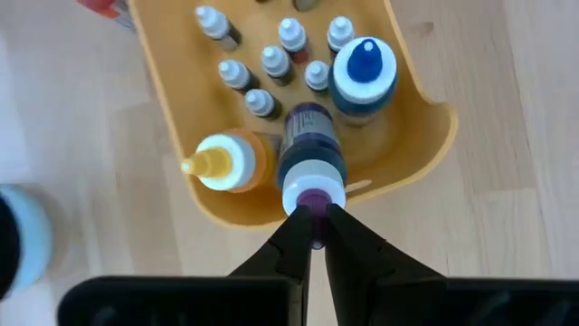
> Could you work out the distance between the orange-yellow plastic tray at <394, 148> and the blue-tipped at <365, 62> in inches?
3.8 inches
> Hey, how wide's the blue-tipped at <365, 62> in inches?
0.5 inches
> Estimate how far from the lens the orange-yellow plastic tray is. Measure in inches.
8.1 inches
